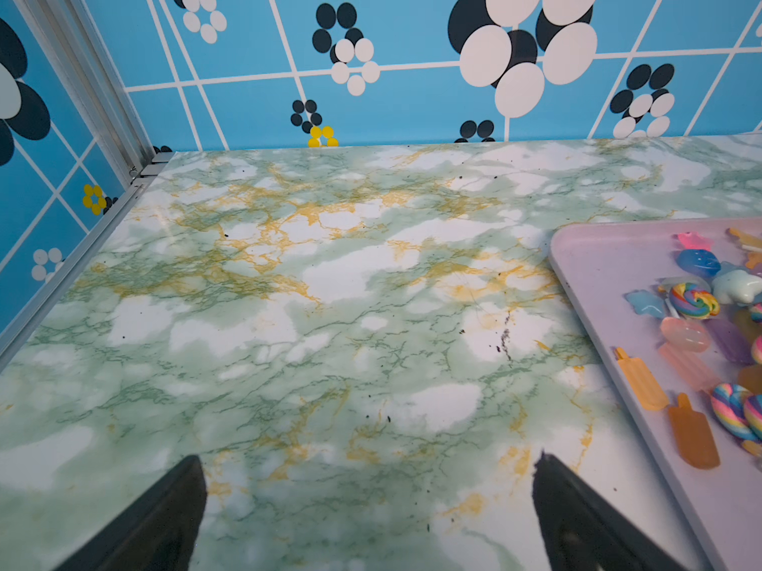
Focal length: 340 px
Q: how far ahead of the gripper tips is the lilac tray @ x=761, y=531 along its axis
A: 2.2 centimeters
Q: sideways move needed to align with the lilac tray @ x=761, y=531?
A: 17.4 centimeters to the right
